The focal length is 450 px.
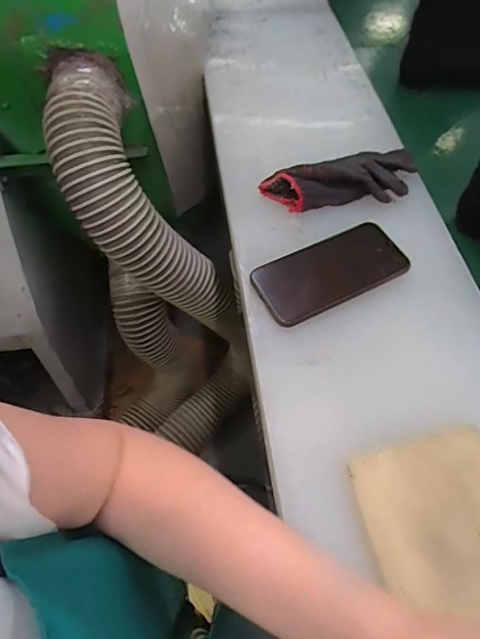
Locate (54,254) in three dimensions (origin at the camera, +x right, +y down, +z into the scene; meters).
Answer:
(-0.441, -0.155, 1.076)

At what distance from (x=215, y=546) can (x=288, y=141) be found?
1.656 feet

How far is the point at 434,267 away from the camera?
0.474 metres

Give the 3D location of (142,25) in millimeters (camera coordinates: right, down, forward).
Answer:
(-141, -425, 653)

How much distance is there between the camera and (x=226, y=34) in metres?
0.743

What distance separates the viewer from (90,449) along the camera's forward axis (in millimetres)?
308

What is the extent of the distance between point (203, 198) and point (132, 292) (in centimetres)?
25.2

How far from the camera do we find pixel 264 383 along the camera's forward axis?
41.1cm

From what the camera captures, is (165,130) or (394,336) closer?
(394,336)

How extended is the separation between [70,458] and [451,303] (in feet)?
1.227

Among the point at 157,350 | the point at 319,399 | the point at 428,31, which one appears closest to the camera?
the point at 319,399

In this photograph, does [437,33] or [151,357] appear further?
[151,357]

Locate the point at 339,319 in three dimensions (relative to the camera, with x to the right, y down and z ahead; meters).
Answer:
(0.098, 0.000, 0.445)

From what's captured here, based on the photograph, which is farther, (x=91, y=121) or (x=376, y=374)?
(x=91, y=121)

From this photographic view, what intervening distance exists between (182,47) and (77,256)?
1.876 ft

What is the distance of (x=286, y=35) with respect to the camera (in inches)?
29.64

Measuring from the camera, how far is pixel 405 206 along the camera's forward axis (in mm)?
529

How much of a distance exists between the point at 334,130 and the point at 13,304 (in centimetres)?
67.7

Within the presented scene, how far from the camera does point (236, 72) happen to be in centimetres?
68.4

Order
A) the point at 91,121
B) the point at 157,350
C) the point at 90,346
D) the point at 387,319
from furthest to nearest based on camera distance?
1. the point at 90,346
2. the point at 157,350
3. the point at 91,121
4. the point at 387,319

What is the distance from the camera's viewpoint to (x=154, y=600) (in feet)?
1.138

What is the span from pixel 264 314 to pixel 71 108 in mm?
440

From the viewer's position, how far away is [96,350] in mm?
1476
